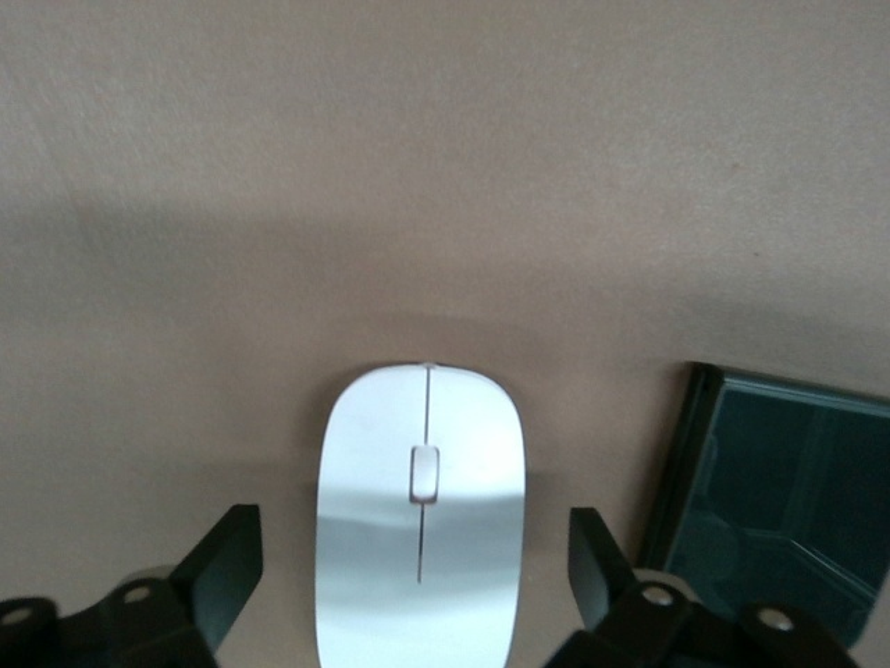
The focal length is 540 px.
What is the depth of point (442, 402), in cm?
14.0
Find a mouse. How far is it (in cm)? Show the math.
Location: (422, 472)
Edges: (317, 515), (523, 515)
Span in pixels = 523 - 317 = 206 px
Actual span ~ 5.4 cm
Distance = focal length * actual span / span in pixels = 540 * 5.4 / 206 = 14.2 cm
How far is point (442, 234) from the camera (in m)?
0.149
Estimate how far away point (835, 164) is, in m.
0.151
